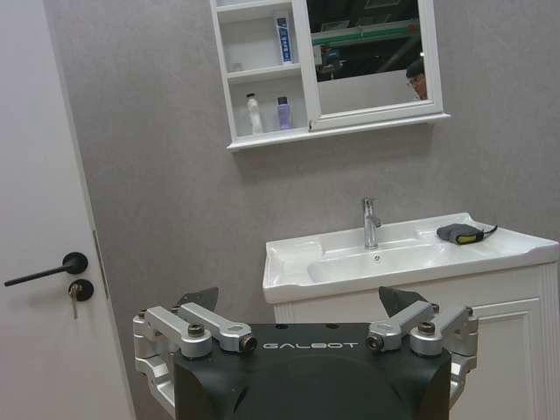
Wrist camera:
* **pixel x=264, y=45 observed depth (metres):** 1.25
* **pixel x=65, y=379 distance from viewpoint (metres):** 0.80
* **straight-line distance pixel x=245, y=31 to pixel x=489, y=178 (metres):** 1.09
